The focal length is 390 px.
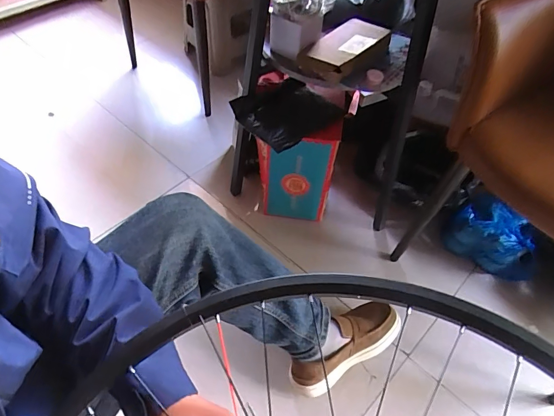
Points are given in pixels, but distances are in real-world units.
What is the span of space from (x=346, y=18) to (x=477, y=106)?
0.33 m

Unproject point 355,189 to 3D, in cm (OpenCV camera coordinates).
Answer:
(24.0, -5.4, 121.3)

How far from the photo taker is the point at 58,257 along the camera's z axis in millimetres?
391

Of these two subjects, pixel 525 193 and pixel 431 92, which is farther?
pixel 431 92

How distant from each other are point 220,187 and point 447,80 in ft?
2.25

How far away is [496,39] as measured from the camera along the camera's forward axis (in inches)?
23.15

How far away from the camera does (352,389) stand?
2.623ft

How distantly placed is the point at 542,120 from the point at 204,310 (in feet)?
2.18

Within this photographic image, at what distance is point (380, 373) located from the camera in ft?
2.76

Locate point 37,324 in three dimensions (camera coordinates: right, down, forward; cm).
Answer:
(-25.2, 12.3, 39.0)

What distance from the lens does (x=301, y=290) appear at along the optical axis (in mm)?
375

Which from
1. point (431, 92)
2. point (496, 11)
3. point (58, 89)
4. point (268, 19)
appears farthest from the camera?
point (58, 89)

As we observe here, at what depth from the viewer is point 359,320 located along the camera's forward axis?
0.80 meters

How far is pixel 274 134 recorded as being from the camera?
819mm

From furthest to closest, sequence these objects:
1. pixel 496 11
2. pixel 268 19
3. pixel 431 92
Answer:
1. pixel 431 92
2. pixel 268 19
3. pixel 496 11

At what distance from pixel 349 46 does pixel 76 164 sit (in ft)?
3.28

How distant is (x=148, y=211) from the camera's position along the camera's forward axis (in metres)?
0.52

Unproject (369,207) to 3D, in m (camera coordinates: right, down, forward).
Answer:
(0.284, 0.000, 1.204)

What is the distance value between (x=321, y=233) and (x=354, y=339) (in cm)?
35.9

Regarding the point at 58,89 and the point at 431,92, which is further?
the point at 58,89

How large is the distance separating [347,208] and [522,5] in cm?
63.0

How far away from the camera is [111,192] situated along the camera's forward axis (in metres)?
1.26
